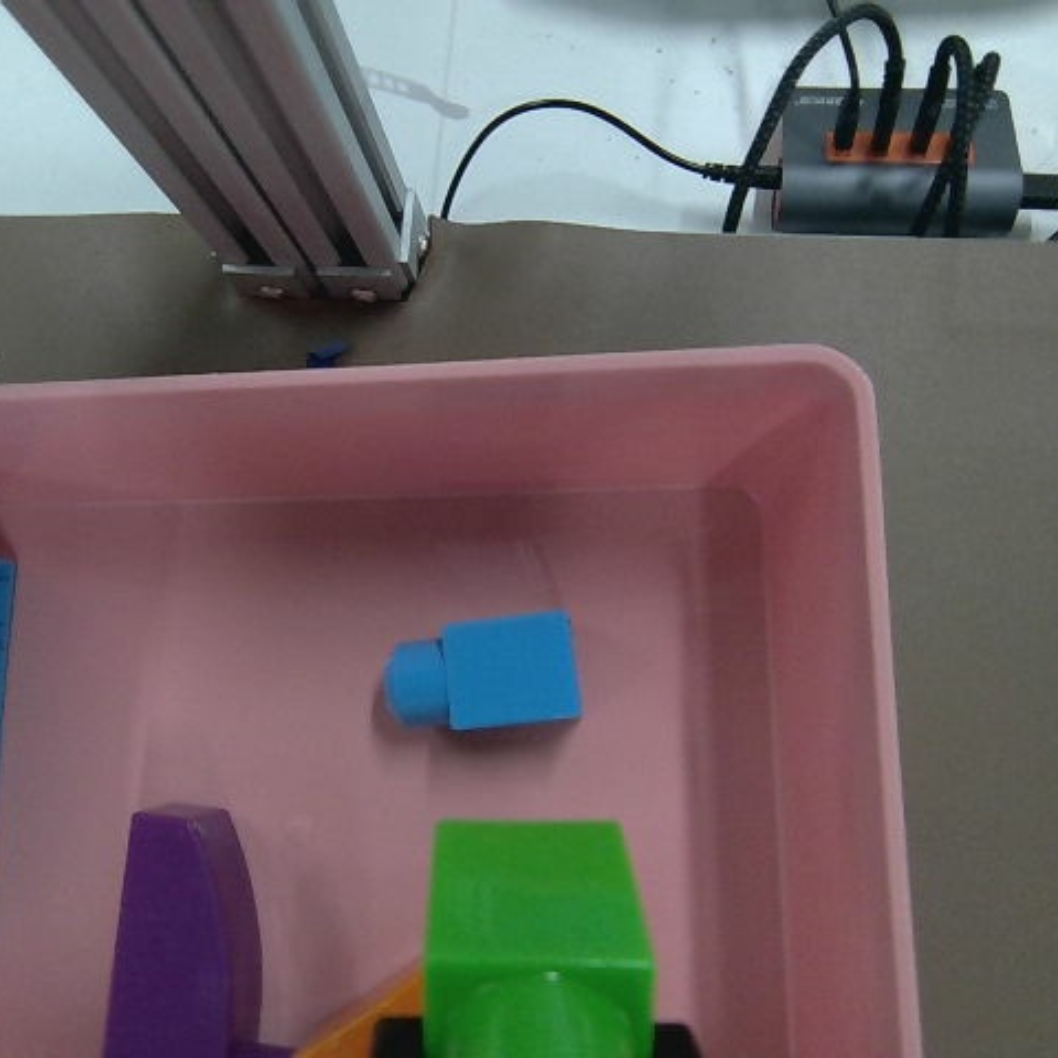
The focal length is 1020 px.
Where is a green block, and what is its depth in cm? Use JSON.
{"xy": [534, 946], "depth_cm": 13.6}
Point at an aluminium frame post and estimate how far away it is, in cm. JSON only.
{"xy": [296, 155], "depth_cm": 27.6}
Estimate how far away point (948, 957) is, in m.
0.30
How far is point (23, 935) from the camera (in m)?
0.34
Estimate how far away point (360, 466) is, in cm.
31.8
